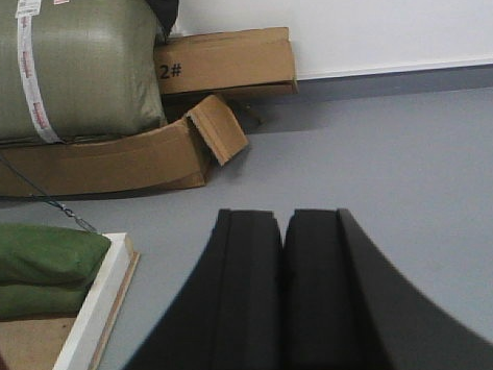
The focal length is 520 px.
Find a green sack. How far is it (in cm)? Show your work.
Pixel: (4, 251)
Edge pixels: (30, 225), (31, 282)
Size in the image = √((31 − 30)² + (282 − 225)²) = 57 px
Real size ≈ 14.1 cm
Depth = focal length × real size / size in the image = 520 × 14.1 / 57 = 128.6 cm
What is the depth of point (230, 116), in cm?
183.4
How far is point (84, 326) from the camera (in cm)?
112.4
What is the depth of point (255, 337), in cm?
8.6
